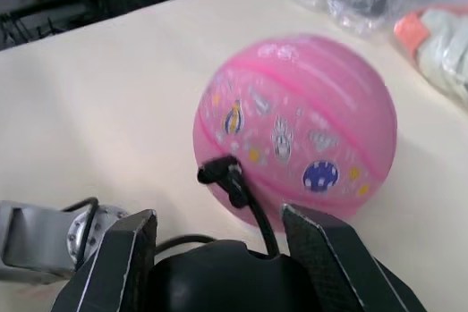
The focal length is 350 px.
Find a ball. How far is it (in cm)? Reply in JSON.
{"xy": [298, 106], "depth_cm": 24.4}
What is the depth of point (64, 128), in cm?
49.6
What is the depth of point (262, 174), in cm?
25.8
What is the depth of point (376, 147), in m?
0.26
